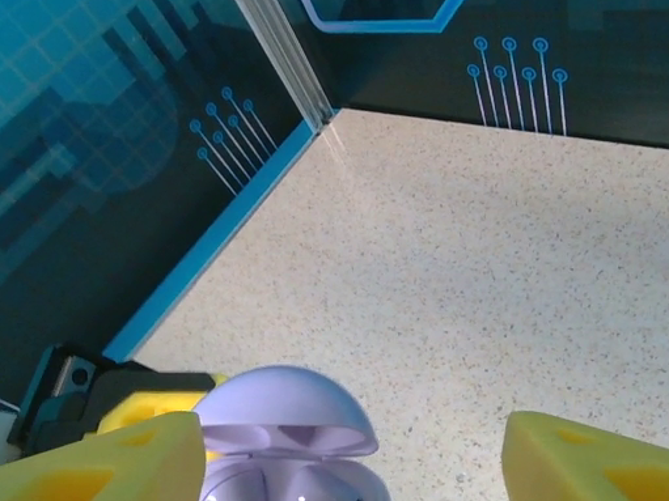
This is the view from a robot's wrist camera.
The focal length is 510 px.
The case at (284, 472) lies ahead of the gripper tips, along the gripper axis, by 0.5 inches.
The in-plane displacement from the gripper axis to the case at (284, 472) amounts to 0.6 inches left and 1.0 inches down.
